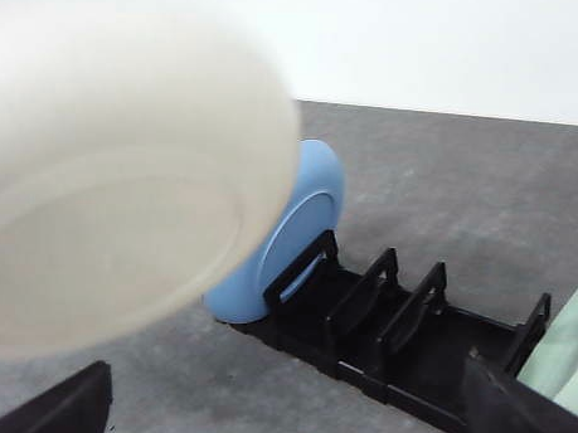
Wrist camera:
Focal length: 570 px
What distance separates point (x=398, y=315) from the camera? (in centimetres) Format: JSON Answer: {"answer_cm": 47.7}
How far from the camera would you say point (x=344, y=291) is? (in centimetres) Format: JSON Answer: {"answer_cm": 59.8}
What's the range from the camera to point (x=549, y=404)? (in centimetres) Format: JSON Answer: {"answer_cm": 10.1}
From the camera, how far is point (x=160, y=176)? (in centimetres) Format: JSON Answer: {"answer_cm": 27.9}
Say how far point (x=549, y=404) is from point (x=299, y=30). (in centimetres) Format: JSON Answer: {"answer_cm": 91.9}
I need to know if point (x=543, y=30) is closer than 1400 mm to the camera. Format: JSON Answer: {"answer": true}
